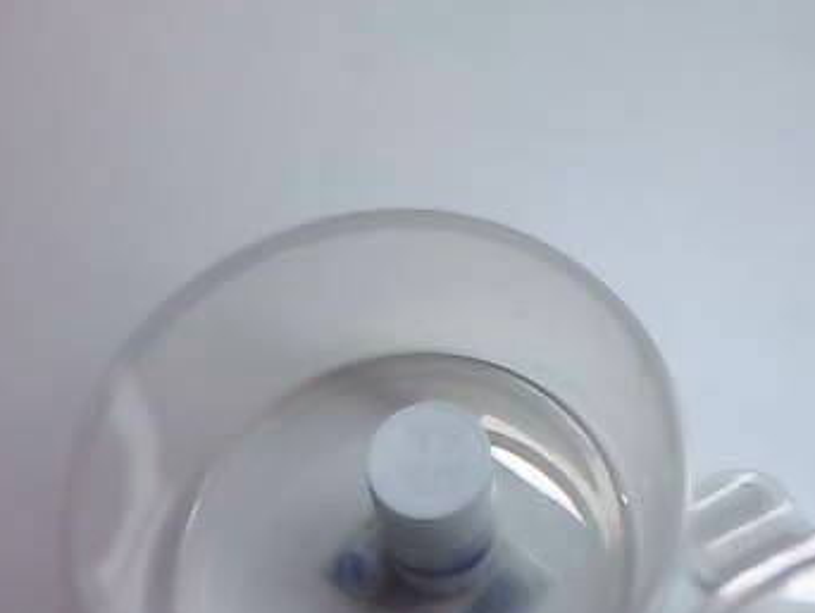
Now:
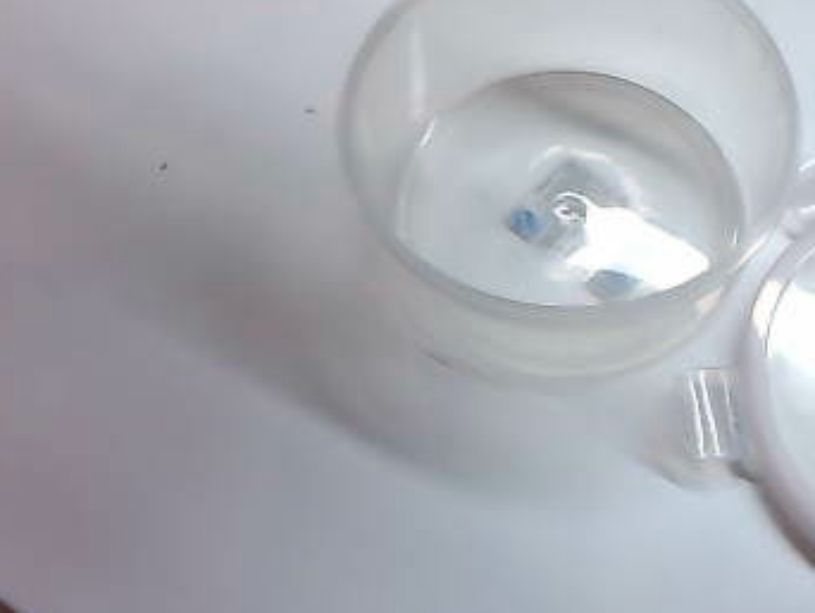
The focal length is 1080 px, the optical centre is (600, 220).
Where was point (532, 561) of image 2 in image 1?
out of view
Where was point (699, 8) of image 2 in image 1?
[570, 295]
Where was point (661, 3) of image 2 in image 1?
[525, 283]
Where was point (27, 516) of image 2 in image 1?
out of view
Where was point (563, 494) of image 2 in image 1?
out of view
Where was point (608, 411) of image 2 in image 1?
out of view
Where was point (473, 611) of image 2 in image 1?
out of view
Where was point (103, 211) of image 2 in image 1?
out of view
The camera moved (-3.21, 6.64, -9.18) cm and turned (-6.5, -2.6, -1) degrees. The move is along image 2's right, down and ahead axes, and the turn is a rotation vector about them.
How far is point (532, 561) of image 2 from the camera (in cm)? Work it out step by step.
In image 1: out of view, so can't triangulate
Depth by eye ~ 36.7 cm
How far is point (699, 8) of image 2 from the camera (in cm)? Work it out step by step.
In image 1: (570, 295)
Lens distortion: small
With the camera's turn undone = (570, 295) rotated by (6.5, 2.6, 1) degrees = (619, 172)
Shift in y = 172 - 8 = 164 px
Pixels from centre = 172 - 220 = -48 px
Depth = (focal length * move down - pixels from centre * move ahead) / shift = (1080 * 6.64 - (-48) * (-9.18)) / 164 = (7171.2 - 440.64) / 164 = 6730.56 / 164 = 41.0 cm
